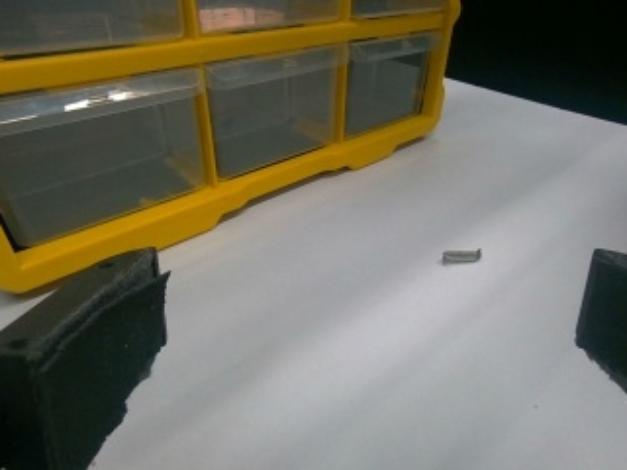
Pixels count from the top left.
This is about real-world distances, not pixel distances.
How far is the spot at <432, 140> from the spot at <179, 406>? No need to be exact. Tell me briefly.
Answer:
Close to 350mm.
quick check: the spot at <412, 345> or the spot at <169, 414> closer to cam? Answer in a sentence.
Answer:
That would be the spot at <169, 414>.
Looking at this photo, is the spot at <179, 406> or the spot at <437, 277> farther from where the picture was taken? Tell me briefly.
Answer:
Farther: the spot at <437, 277>
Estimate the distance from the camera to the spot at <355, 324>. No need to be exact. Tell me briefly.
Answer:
Depth: 232mm.
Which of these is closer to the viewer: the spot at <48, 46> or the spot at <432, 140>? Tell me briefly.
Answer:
the spot at <48, 46>
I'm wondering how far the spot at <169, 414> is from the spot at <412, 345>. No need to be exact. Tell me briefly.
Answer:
roughly 120mm
